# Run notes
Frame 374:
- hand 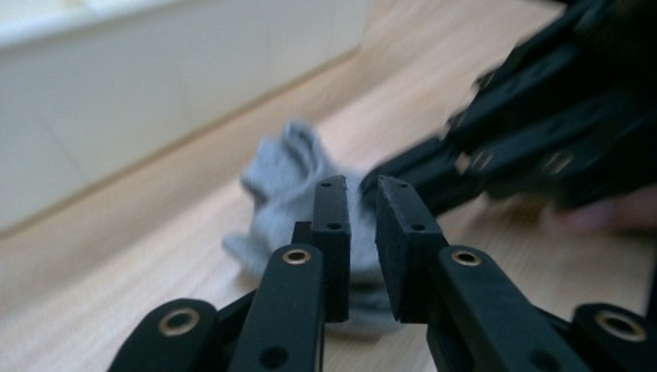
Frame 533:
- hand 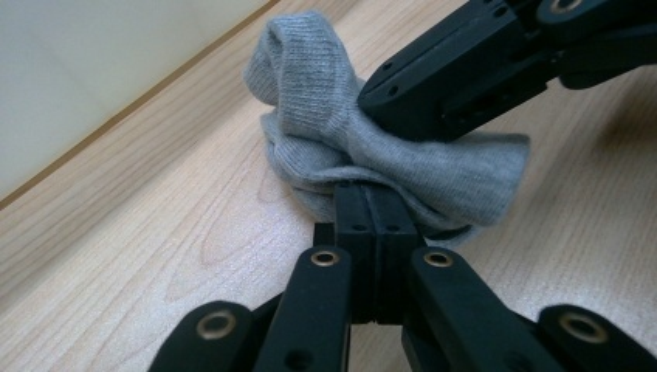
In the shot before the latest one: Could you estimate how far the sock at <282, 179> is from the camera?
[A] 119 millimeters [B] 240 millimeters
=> [A]
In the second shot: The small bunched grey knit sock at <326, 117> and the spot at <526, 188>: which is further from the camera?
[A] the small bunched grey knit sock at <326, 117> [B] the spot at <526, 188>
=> [B]
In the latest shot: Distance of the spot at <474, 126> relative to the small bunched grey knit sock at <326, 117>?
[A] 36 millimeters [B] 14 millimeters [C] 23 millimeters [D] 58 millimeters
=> [A]
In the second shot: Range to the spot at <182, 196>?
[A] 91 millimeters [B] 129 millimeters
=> [B]
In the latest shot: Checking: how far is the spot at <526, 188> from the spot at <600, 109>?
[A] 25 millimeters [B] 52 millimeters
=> [B]
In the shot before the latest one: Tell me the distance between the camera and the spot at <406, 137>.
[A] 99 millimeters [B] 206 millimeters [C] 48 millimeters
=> [B]
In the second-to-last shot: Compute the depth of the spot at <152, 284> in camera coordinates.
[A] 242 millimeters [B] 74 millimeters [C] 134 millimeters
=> [C]
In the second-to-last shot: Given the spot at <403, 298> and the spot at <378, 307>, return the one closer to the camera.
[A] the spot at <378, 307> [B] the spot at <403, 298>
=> [B]
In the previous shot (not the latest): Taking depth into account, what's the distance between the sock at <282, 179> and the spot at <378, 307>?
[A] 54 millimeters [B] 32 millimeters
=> [A]
